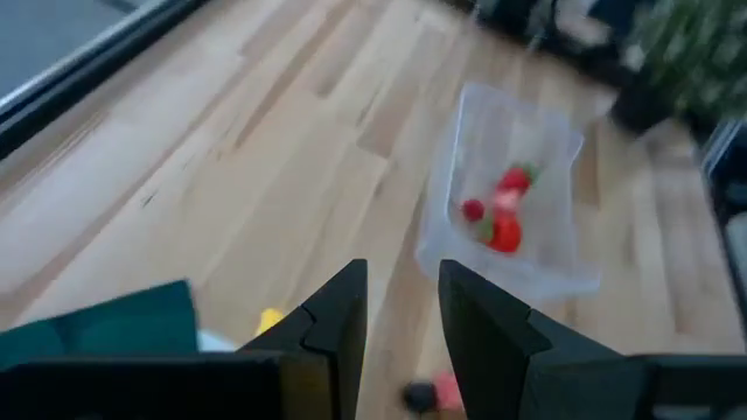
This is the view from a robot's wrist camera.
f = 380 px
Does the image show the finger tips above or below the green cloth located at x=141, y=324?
above

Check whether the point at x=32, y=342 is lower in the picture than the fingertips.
yes

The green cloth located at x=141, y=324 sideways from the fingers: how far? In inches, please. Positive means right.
-6.8

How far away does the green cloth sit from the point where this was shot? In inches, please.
10.2

